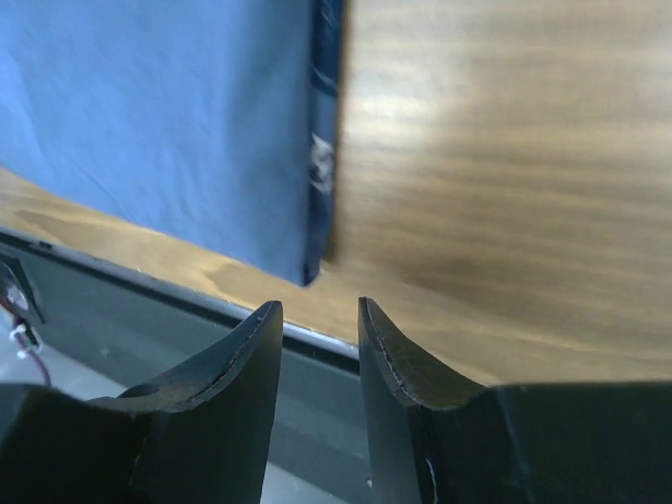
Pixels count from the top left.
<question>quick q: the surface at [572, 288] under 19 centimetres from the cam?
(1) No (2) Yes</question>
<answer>2</answer>
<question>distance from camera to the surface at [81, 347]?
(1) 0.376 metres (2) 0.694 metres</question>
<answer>1</answer>
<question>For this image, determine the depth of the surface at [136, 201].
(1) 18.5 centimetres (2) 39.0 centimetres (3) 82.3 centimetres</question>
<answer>1</answer>
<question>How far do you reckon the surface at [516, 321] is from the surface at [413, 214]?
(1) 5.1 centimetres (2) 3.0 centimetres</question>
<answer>1</answer>
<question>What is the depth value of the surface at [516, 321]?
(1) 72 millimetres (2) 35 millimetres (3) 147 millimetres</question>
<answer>3</answer>
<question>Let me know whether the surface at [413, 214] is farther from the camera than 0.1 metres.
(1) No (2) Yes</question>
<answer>2</answer>
